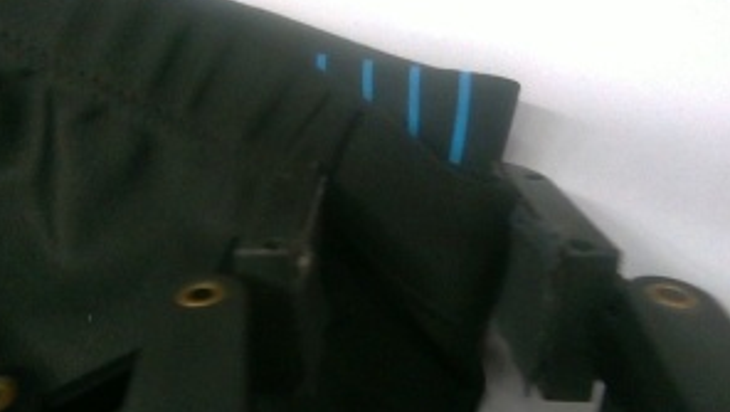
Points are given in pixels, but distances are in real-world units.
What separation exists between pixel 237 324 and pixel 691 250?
92 millimetres

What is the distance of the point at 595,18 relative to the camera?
13.6 cm

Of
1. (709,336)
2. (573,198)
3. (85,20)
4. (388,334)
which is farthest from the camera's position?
(85,20)

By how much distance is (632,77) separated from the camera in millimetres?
127

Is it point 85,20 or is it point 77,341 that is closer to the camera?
point 77,341

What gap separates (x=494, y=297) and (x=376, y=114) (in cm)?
4.2

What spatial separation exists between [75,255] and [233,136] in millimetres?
46

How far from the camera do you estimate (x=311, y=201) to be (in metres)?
0.09

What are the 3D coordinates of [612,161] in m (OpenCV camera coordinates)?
(0.054, -0.010, 0.119)

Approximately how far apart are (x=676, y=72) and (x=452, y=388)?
9.2cm

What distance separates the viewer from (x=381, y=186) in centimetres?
10.0

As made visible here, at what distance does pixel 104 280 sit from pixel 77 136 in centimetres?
4.3

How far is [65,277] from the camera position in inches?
4.75

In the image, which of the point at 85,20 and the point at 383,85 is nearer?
the point at 383,85

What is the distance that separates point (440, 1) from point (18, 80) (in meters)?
0.13

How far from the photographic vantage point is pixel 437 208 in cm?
9.5

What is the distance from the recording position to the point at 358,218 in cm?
10.1

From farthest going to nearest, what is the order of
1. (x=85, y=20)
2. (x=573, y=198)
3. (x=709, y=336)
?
(x=85, y=20)
(x=573, y=198)
(x=709, y=336)

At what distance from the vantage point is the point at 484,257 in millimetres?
91

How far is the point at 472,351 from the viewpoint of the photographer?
9.0cm

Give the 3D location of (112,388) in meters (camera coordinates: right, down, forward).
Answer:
(-0.030, 0.022, 0.063)

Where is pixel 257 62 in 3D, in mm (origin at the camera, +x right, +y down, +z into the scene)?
(-25, -34, 124)

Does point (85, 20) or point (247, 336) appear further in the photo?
point (85, 20)
